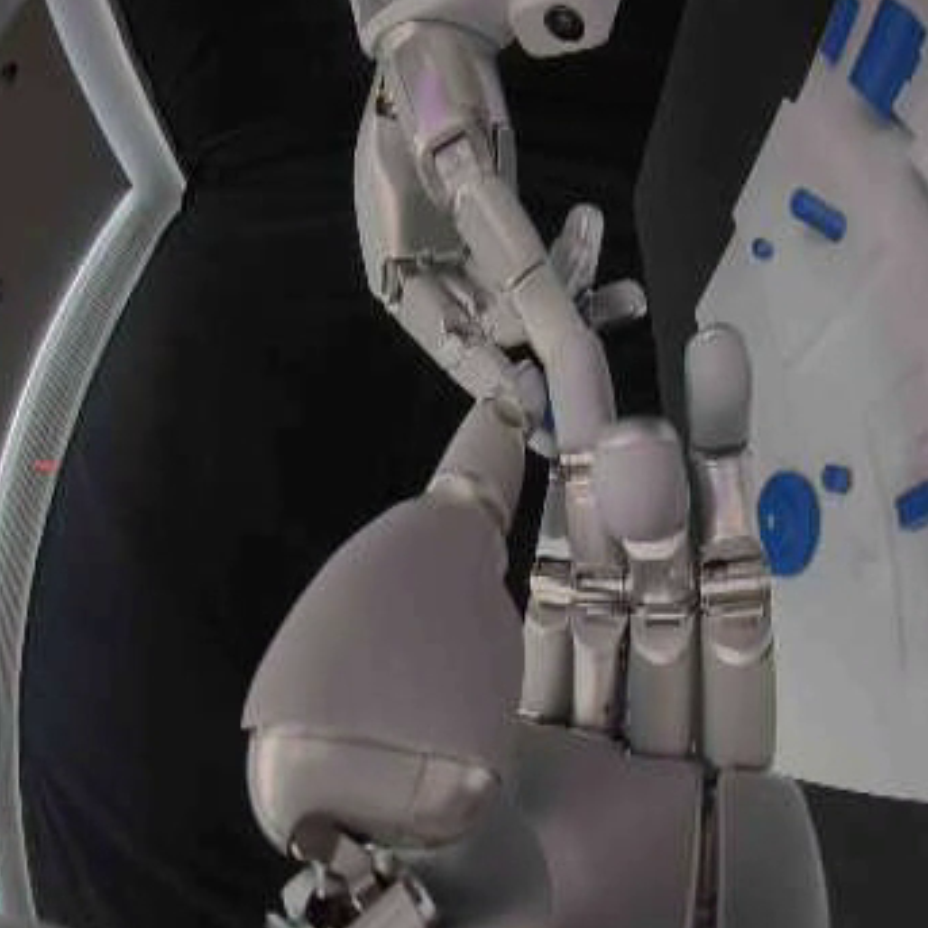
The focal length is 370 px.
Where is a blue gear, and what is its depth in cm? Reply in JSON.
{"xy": [788, 523], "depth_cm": 19.4}
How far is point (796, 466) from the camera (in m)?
0.206
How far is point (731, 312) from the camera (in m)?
0.286
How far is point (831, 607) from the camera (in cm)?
16.6
